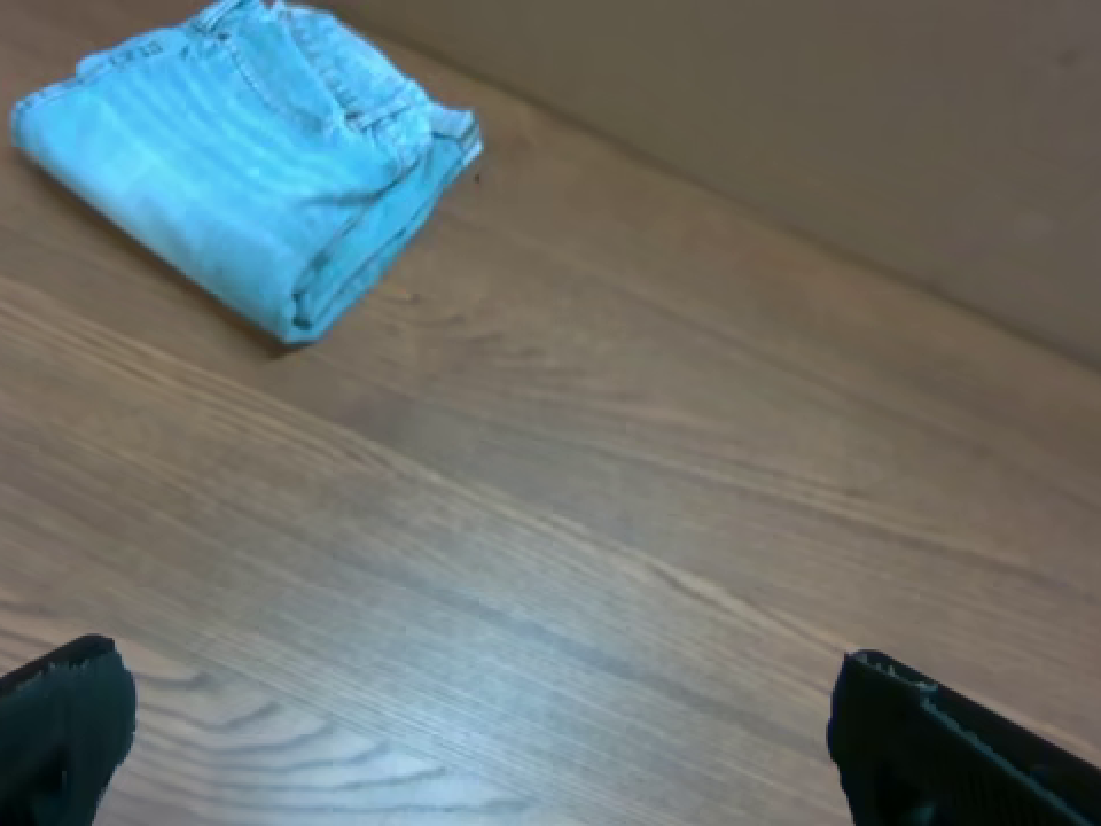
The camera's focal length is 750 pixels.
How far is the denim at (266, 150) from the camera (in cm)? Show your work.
Physical span ≈ 23.9 cm
Endpoints: (122, 45), (402, 249)
Apparent span = √((402 - 122)² + (249 - 45)²) = 346 px
Distance from the camera = focal length · physical span / apparent span = 750 · 23.9 / 346 = 51.8 cm
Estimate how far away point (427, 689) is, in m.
0.41
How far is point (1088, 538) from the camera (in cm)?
60.3
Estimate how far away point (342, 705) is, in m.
0.39
